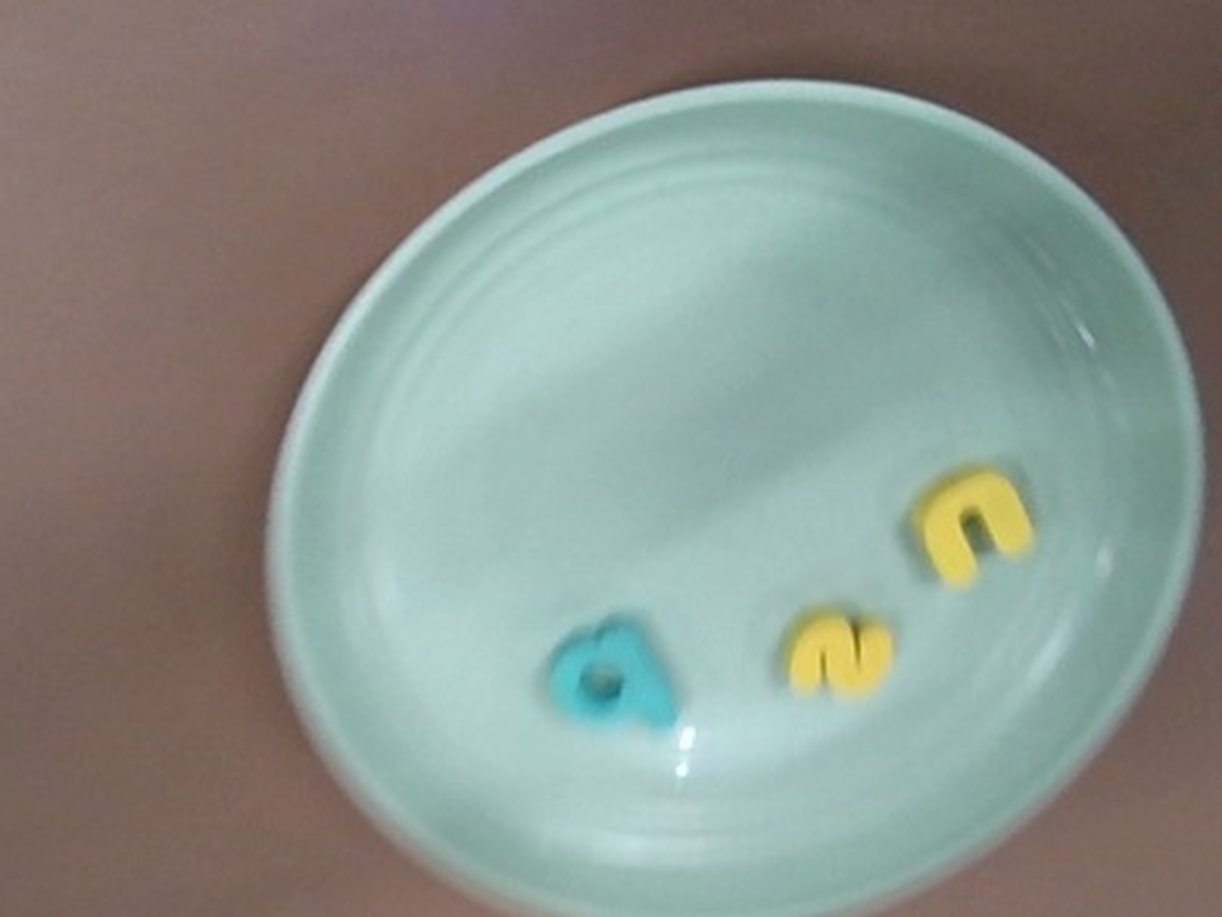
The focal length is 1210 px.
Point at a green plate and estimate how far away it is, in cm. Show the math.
Location: (603, 382)
Opposite edges: (360, 801), (1111, 223)
Apparent size = sqrt((1111 - 360)^2 + (801 - 223)^2) = 948 px
True size ≈ 20.0 cm
Depth = focal length * true size / apparent size = 1210 * 20.0 / 948 = 25.5 cm
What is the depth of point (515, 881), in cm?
30.1
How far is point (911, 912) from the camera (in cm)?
34.6
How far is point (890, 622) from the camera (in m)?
0.291
